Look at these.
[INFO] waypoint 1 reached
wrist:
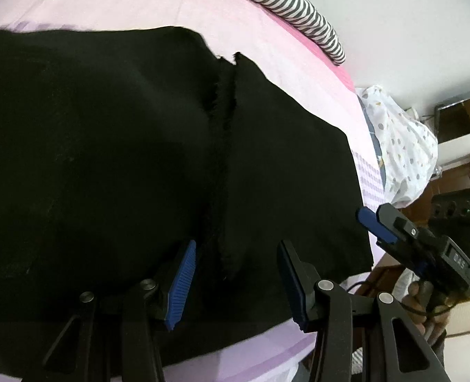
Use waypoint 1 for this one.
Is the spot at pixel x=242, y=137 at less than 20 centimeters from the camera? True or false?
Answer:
true
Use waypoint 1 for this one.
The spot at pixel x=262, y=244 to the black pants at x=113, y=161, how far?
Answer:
Straight line: 11.1 centimeters.
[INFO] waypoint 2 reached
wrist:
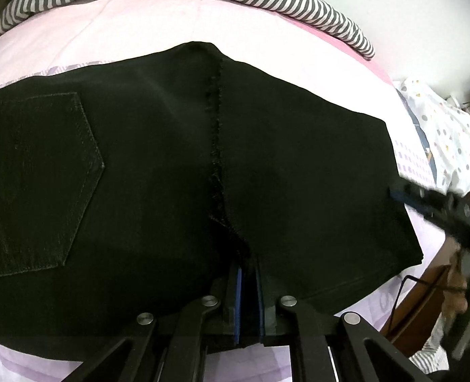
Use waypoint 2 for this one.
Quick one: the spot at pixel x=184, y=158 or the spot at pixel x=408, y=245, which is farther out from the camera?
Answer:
I'd go with the spot at pixel x=408, y=245.
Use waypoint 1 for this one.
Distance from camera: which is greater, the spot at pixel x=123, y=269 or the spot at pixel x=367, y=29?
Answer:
The spot at pixel x=367, y=29 sits farther back.
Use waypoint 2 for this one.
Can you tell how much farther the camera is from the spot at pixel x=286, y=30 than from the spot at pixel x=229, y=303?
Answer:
That's about 20.9 centimeters.
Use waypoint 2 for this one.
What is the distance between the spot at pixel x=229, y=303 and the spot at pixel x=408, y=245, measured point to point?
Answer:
Estimated: 24.0 centimeters.
